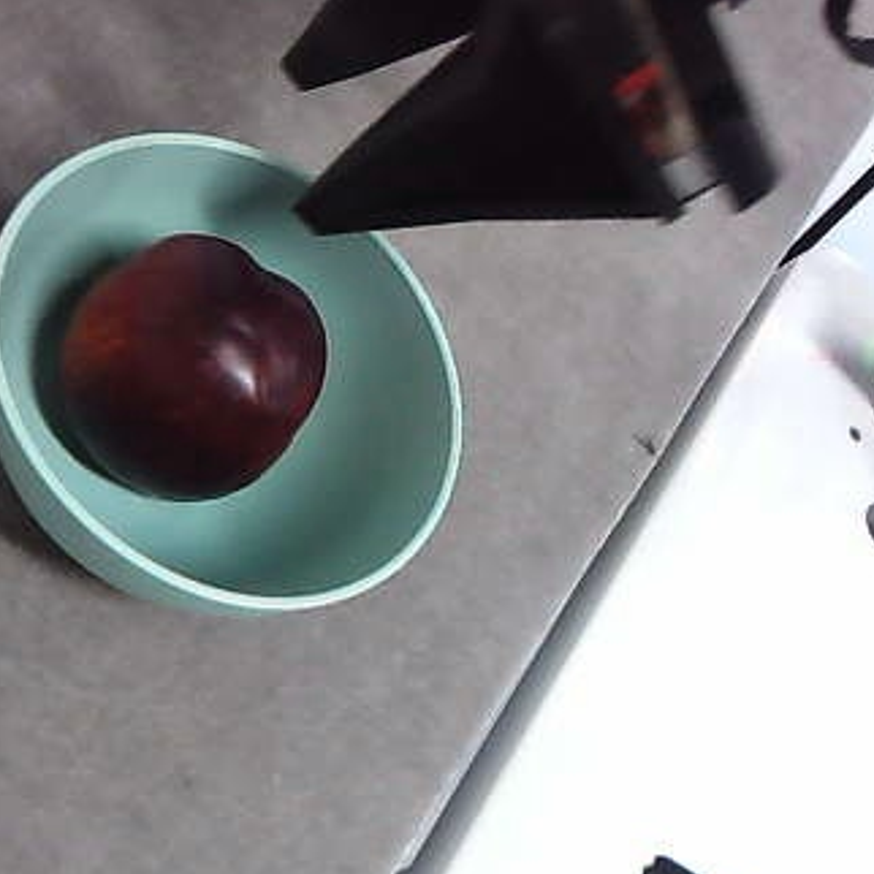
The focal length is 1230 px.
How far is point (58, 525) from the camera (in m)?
0.277
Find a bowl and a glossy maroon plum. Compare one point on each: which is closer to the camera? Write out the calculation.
Bowl: pixel (356, 492), depth ~ 32.2 cm
Glossy maroon plum: pixel (194, 348), depth ~ 27.7 cm
Depths: 27.7 < 32.2
Closer: glossy maroon plum
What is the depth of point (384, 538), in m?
0.303
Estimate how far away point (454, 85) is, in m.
0.256
